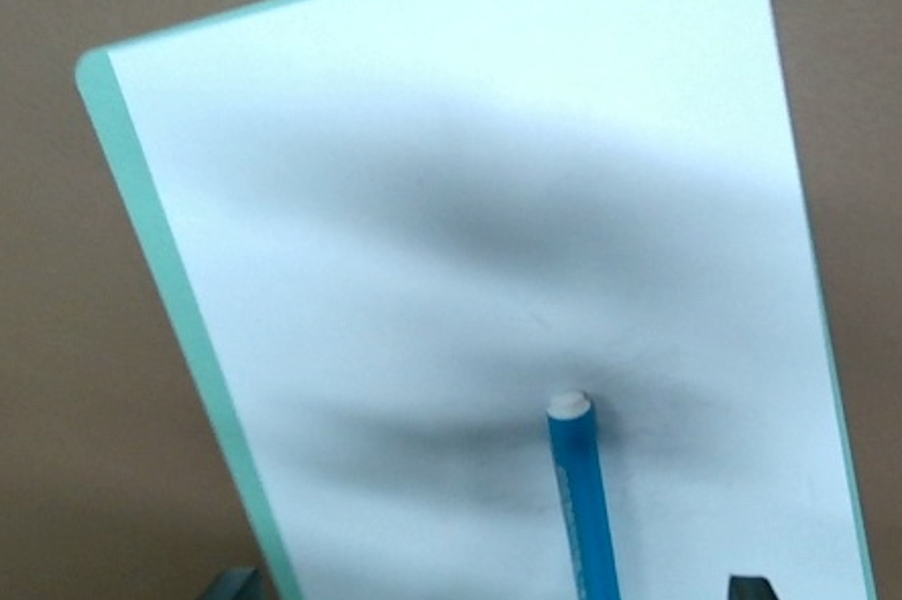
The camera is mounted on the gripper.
The gap from the gripper tips to the blue marker at column 587, row 550 is around 127 millimeters.
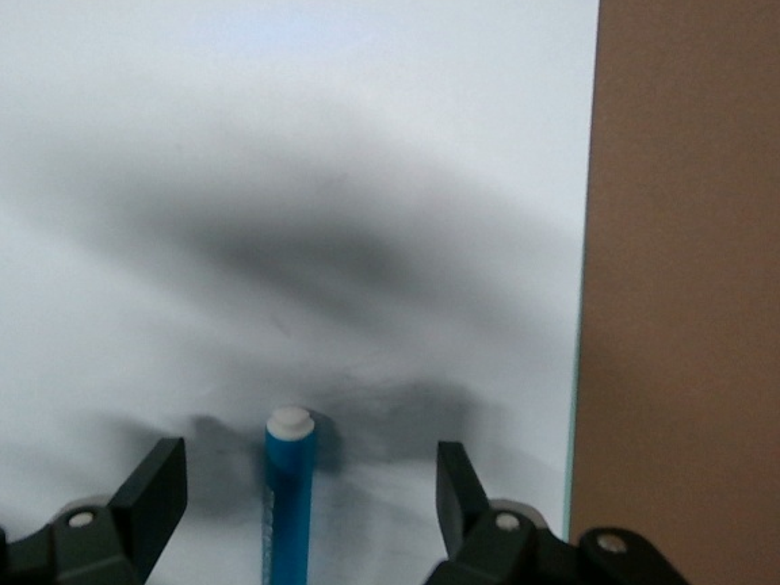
The gap from the gripper tips to the blue marker at column 289, row 508 is around 22 millimeters.
